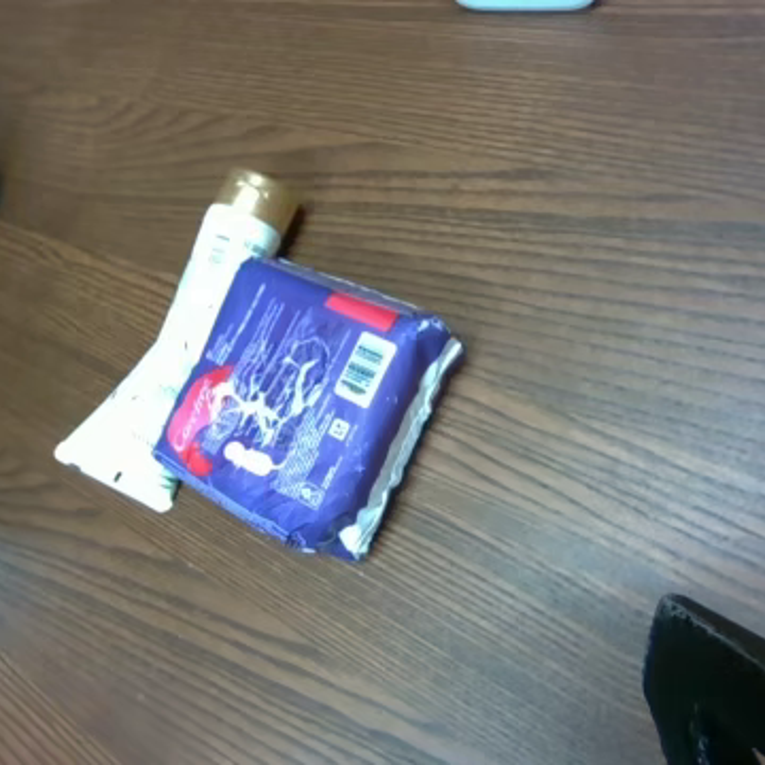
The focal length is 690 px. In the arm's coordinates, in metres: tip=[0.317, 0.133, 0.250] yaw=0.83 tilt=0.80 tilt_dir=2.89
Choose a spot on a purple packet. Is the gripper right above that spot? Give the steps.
Purple packet: pixel (302, 406)
Where the gripper would land: (552, 580)
Error right in the picture ≈ -0.103 m
Error up in the picture ≈ 0.082 m
Picture right, in the arm's axes = (cos(yaw), sin(yaw)) = (cos(0.83), sin(0.83)) = (0.675, 0.738)
Picture up, in the arm's axes = (-sin(yaw), cos(yaw)) = (-0.738, 0.675)
Move = error right × picture right + error up × picture up = -0.103 × (0.675, 0.738) + 0.082 × (-0.738, 0.675) = (-0.130, -0.021) m
New position = tip + move = (0.317, 0.133) + (-0.130, -0.021) = (0.187, 0.112) m
Distance to move = √((-0.130)² + (-0.021)²) = 0.132 m
Lined up (within 0.02 m)? 0.132 ≥ 0.02, so no
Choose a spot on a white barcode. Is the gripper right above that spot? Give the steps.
White barcode: pixel (368, 362)
Where the gripper would land: (552, 580)
Error right in the picture ≈ -0.068 m
Error up in the picture ≈ 0.100 m
Picture right, in the arm's axes = (cos(yaw), sin(yaw)) = (cos(0.83), sin(0.83)) = (0.675, 0.738)
Picture up, in the arm's axes = (-sin(yaw), cos(yaw)) = (-0.738, 0.675)
Move = error right × picture right + error up × picture up = -0.068 × (0.675, 0.738) + 0.100 × (-0.738, 0.675) = (-0.120, 0.017) m
New position = tip + move = (0.317, 0.133) + (-0.120, 0.017) = (0.197, 0.150) m
Distance to move = √((-0.120)² + 0.017²) = 0.121 m
Lined up (within 0.02 m)? 0.121 ≥ 0.02, so no
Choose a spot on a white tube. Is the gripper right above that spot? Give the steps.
White tube: pixel (109, 447)
Where the gripper would land: (552, 580)
Error right in the picture ≈ -0.244 m
Error up in the picture ≈ 0.072 m
Picture right, in the arm's axes = (cos(yaw), sin(yaw)) = (cos(0.83), sin(0.83)) = (0.675, 0.738)
Picture up, in the arm's axes = (-sin(yaw), cos(yaw)) = (-0.738, 0.675)
Move = error right × picture right + error up × picture up = -0.244 × (0.675, 0.738) + 0.072 × (-0.738, 0.675) = (-0.218, -0.131) m
New position = tip + move = (0.317, 0.133) + (-0.218, -0.131) = (0.099, 0.002) m
Distance to move = √((-0.218)² + (-0.131)²) = 0.254 m
Lined up (within 0.02 m)? 0.254 ≥ 0.02, so no
